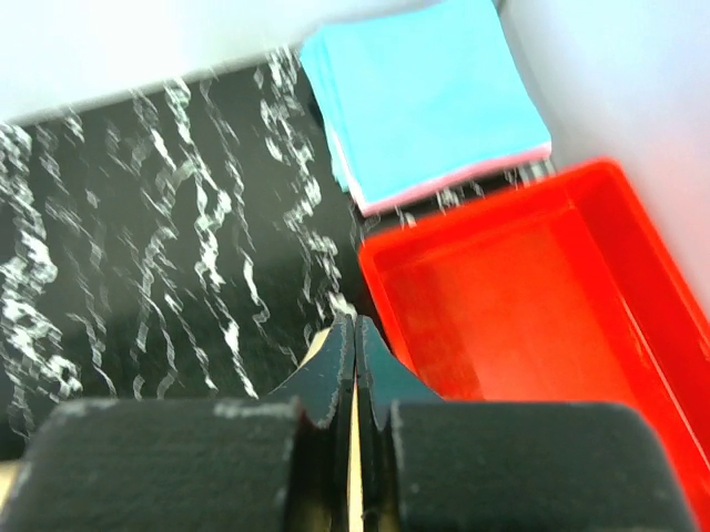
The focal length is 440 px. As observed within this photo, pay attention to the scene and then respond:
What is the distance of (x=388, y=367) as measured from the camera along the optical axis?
9.9 centimetres

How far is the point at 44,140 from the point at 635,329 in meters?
0.738

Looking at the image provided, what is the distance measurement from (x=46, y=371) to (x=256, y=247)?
0.862 feet

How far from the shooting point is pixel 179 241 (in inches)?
19.90

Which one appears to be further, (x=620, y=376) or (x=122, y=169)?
(x=122, y=169)

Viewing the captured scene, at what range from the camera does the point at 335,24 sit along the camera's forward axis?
1.815 feet

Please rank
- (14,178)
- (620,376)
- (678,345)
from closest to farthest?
1. (678,345)
2. (620,376)
3. (14,178)

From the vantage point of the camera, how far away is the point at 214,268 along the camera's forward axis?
0.498m

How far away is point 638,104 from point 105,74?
59.4cm

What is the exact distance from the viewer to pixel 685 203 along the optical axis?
41.1 cm

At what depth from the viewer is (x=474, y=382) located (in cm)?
46.6

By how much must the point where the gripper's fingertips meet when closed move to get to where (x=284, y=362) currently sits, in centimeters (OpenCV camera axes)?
(-8.0, 8.1, 32.3)

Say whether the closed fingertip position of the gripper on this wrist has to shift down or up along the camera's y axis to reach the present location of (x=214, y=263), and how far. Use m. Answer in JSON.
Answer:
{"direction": "up", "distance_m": 0.028}

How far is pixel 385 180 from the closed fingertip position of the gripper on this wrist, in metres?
0.347

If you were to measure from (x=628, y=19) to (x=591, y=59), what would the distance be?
0.057 m

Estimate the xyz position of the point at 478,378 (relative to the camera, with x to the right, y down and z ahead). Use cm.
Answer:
(12.8, 11.6, 46.7)

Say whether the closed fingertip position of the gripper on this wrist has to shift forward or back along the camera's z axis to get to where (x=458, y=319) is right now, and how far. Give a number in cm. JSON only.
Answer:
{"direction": "forward", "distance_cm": 33.3}

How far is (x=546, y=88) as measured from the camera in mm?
546

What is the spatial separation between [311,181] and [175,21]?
9.04 inches

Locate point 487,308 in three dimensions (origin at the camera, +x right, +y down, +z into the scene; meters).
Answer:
(0.143, 0.042, 0.486)

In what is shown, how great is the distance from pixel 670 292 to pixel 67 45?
2.236 ft

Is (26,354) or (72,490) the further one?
(26,354)

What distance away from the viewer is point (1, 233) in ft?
1.656

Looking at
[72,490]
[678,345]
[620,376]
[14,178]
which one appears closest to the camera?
[72,490]

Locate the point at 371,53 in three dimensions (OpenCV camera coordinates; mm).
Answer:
(14, -253, 503)

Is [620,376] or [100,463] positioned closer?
[100,463]

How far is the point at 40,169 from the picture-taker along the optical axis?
0.526 m
